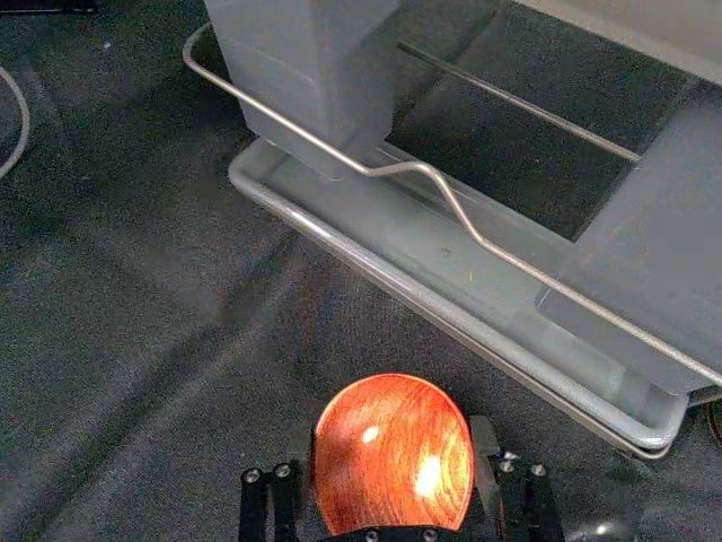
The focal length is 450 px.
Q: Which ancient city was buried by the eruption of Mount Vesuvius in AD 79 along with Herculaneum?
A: Pompeii
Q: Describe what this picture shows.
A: A gripper has a shiny reddish-orange, wood-grained round object between its fingers, near a grey rack with a metal wire rail, a tray and grey containers on a dark cloth.
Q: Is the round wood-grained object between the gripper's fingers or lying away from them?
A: It is between the gripper's fingers.
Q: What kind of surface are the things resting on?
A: Dark, wrinkled fabric
Q: How far back from the lens is the point at [393, 452] (centimeters)? Roughly is fine. Leave out the unit.
A: 17
